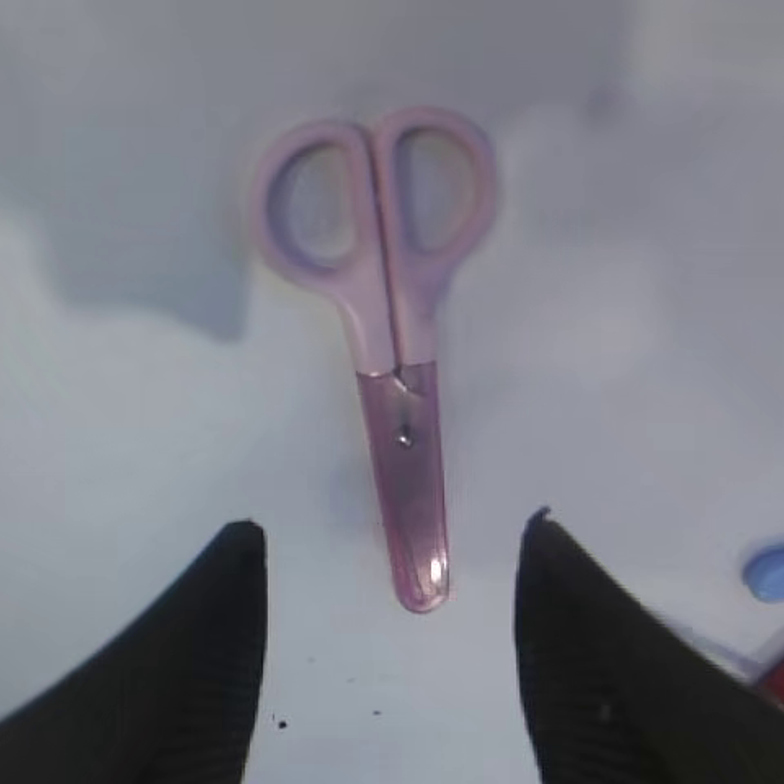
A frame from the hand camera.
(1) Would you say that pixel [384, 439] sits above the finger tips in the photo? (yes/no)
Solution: yes
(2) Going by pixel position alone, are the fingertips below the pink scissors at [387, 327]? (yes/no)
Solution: yes
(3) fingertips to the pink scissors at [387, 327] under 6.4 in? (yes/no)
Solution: yes
